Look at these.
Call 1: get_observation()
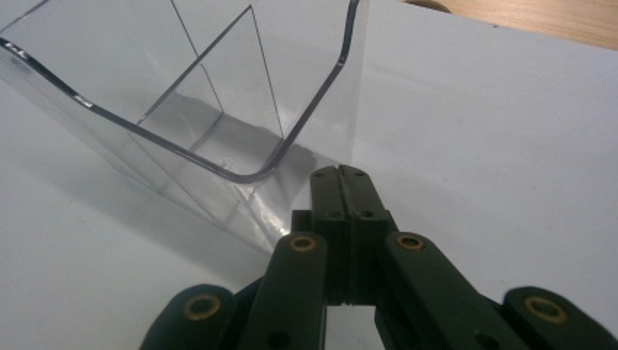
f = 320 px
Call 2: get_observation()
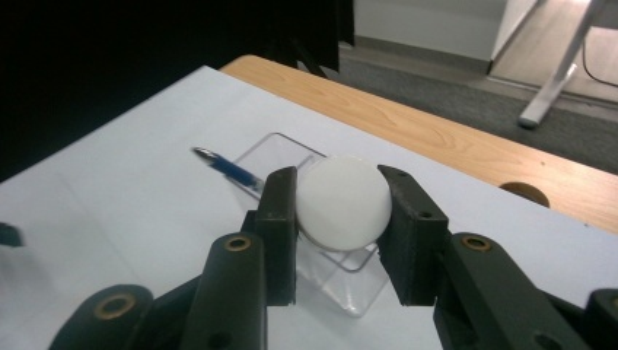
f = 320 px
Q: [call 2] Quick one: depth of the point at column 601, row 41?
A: 1522mm.
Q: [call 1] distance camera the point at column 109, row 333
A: 136mm.
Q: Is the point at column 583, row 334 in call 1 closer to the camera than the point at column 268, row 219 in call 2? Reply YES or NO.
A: YES.
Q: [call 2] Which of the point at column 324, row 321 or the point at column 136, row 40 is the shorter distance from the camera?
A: The point at column 324, row 321.
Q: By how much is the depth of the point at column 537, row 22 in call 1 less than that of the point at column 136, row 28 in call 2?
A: 621mm.
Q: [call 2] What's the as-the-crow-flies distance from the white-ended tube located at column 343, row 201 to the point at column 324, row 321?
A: 202mm.
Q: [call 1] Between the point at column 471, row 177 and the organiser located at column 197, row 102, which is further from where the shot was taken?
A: The organiser located at column 197, row 102.
